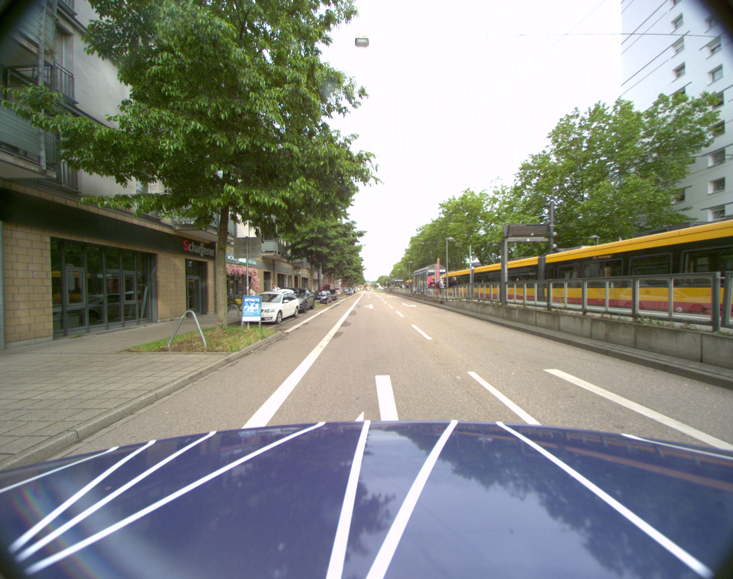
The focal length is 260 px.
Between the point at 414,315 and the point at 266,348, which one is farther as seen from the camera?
the point at 414,315

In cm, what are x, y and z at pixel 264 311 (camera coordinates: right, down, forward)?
(-447, 80, 1108)

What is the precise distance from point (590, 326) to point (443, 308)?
1049 cm

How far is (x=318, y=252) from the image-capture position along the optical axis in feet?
75.4

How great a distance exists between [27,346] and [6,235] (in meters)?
2.84

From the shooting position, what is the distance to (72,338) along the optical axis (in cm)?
808

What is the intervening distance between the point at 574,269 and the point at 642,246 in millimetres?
6602

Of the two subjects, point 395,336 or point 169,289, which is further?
point 169,289

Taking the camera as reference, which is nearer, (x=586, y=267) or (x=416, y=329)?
(x=416, y=329)

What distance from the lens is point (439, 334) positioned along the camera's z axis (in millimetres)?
8819

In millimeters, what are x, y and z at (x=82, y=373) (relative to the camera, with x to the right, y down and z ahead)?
(-5591, 1591, 5048)

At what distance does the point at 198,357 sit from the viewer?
618cm

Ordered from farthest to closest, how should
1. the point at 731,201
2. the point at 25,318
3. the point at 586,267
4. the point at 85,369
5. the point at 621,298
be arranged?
1. the point at 731,201
2. the point at 586,267
3. the point at 621,298
4. the point at 25,318
5. the point at 85,369

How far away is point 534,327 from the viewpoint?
824 cm

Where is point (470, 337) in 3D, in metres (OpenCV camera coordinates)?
(3.23, 1.43, 8.11)

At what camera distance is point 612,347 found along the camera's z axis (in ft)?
18.1

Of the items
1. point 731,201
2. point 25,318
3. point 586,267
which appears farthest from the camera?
point 731,201

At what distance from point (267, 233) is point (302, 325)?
4.99m

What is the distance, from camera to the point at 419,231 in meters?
60.8

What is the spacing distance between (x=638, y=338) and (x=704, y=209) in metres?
37.3

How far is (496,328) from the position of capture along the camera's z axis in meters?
9.52

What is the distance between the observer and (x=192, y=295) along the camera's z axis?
15114mm

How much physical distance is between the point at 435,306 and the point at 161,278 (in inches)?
623
